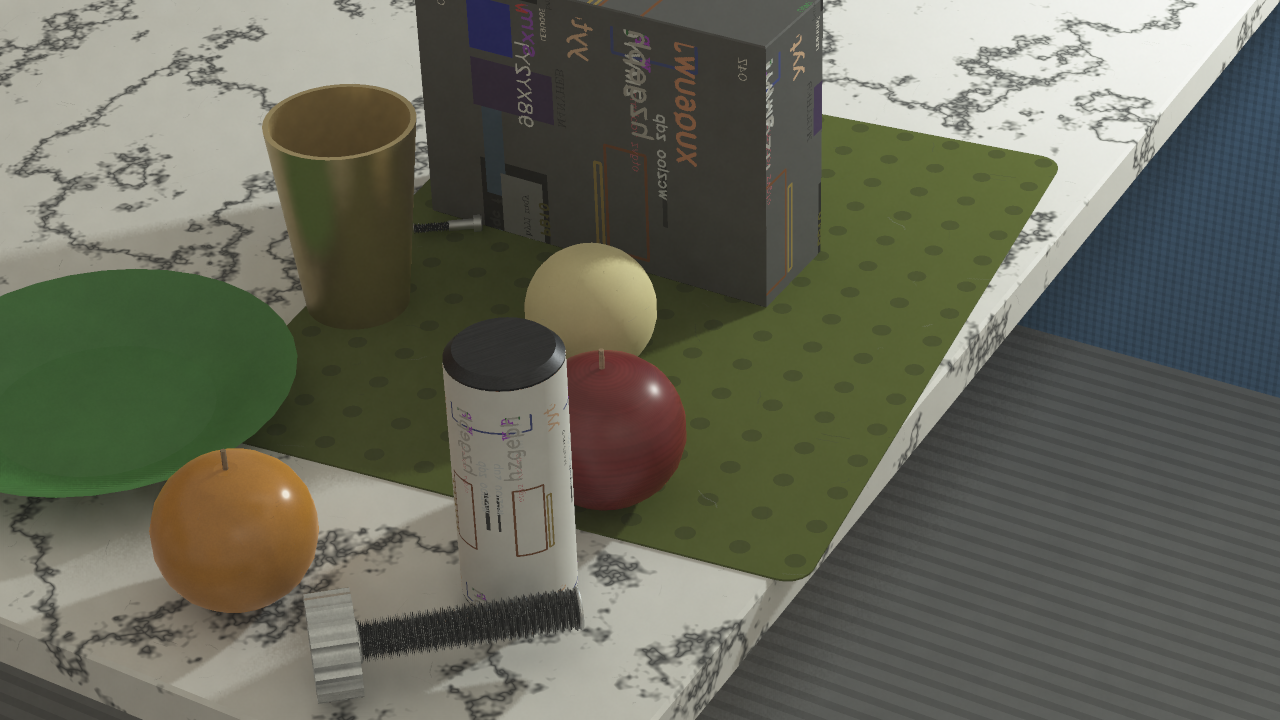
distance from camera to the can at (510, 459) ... 115 cm
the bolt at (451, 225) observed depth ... 147 cm
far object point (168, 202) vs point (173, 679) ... point (168, 202)
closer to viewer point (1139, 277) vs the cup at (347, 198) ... the cup at (347, 198)
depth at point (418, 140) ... 156 cm
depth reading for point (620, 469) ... 123 cm
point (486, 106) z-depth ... 144 cm
